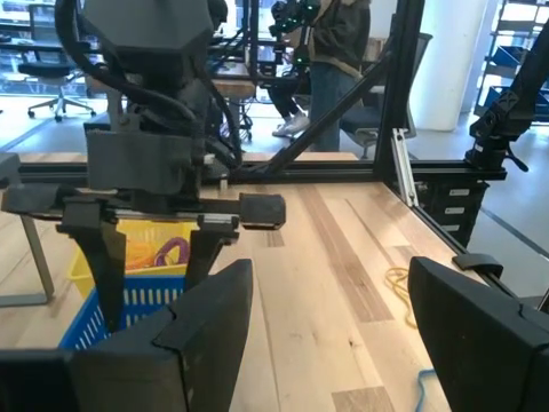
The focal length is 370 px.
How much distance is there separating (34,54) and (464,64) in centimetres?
450.8

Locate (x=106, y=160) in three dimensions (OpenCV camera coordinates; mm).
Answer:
(-90, -24, 208)

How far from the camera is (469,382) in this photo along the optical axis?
0.240ft

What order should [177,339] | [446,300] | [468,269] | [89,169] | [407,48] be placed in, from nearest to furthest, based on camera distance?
1. [177,339]
2. [446,300]
3. [89,169]
4. [468,269]
5. [407,48]

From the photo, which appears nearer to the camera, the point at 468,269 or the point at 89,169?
the point at 89,169

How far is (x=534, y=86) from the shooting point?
0.640 metres

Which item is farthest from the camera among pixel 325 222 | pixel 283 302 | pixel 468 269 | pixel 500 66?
pixel 500 66

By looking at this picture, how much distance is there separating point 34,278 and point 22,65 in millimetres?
4419

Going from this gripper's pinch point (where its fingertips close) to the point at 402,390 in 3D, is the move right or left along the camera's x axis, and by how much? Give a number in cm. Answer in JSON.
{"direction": "right", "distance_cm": 8.7}

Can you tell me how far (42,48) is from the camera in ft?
12.381

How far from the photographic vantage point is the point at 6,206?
9.51 inches

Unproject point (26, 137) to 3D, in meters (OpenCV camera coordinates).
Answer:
(-2.236, -0.616, 3.511)

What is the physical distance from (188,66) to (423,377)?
305 mm

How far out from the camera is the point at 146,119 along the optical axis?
0.823 ft

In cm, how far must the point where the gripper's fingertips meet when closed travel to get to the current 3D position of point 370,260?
38.1

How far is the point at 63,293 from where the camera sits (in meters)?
0.403

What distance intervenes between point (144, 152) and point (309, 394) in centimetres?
22.3

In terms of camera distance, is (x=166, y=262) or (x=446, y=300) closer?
(x=446, y=300)

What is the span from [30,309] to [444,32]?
14.370 ft

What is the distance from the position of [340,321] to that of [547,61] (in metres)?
0.600

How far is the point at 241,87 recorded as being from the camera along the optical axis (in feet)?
6.319

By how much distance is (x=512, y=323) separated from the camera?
2.48 inches

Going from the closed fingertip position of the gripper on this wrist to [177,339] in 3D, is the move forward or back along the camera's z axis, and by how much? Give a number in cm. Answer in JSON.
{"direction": "back", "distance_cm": 4.7}

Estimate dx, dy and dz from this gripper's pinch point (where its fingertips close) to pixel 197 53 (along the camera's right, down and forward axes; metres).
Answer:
(-0.063, -0.109, 0.112)

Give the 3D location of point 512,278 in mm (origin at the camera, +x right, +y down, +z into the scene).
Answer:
(1254, 382, 1841)

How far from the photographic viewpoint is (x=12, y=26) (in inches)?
153.61

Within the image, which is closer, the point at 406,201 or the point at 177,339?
the point at 177,339
